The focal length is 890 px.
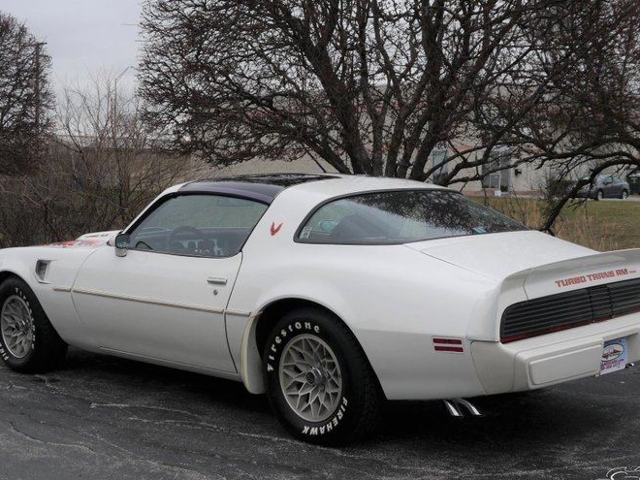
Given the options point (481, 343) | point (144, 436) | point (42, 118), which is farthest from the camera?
point (42, 118)

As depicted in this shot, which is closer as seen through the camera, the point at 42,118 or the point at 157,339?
the point at 157,339

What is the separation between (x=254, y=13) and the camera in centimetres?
946

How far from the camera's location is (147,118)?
10166 mm

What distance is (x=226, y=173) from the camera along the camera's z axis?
16.5 metres

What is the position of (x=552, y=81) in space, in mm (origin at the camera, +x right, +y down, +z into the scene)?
(2314, -1575, 8831)

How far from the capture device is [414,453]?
4.56 m

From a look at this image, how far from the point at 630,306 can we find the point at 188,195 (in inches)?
111

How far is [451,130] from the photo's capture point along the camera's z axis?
30.1 ft

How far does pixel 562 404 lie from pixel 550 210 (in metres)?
7.66

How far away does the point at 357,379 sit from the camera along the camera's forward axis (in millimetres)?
4434

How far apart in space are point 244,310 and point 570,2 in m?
5.47

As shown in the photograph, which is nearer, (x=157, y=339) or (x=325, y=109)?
(x=157, y=339)

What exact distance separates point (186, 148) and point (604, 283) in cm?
636

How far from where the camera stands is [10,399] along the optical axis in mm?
5734

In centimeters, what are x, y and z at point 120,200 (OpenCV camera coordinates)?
(-319, -64, 1424)

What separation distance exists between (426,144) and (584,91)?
5.49 feet

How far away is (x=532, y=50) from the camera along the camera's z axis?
8.83 meters

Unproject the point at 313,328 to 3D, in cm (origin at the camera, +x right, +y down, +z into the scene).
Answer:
(-3, 46, 463)

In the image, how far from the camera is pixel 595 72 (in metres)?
8.83

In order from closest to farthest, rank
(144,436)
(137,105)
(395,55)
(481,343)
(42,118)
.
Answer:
(481,343) < (144,436) < (395,55) < (137,105) < (42,118)

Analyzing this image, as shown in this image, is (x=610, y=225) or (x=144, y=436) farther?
(x=610, y=225)

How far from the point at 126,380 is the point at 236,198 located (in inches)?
64.5
